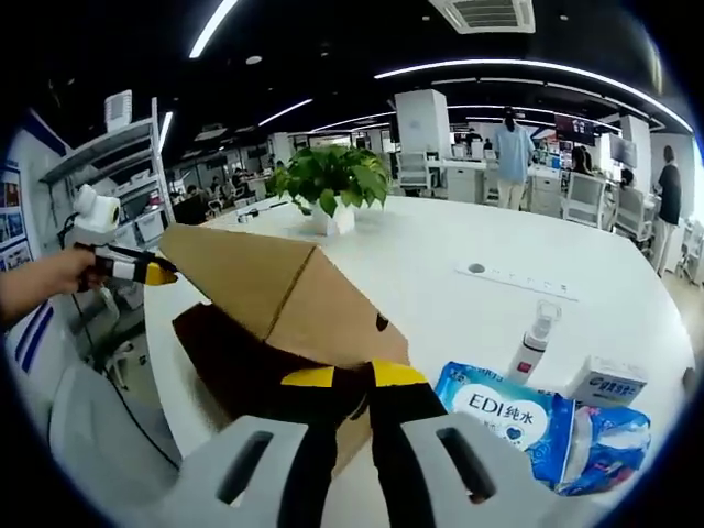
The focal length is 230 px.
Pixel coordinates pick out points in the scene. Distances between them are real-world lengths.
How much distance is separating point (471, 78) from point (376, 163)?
478.0 centimetres

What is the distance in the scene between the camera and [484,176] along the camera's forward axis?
2.562 meters

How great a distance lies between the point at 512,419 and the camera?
141 millimetres

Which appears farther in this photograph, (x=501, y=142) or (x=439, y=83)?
(x=439, y=83)

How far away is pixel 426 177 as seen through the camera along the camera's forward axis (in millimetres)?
2993

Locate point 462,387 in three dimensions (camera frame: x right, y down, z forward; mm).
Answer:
(115, 134, 197)

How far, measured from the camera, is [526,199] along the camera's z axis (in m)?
2.116

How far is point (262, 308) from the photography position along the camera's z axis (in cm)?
7.5

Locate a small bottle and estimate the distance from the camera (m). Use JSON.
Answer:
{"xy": [530, 336], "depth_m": 0.167}

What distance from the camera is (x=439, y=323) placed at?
333mm

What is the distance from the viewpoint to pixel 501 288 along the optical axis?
1.240 ft

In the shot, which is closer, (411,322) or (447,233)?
(411,322)

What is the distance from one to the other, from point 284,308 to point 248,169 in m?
6.865

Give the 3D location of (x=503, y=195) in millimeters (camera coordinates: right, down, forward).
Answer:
(1695, -733, 2151)

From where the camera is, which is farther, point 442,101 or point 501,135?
point 442,101

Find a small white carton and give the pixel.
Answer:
(605, 384)

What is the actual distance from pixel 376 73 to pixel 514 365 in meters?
4.725

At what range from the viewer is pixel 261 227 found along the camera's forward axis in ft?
3.194

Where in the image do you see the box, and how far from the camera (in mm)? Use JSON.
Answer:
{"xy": [275, 330], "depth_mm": 70}

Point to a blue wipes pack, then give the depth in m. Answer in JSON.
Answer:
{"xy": [517, 425], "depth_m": 0.133}

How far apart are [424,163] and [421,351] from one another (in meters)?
3.176
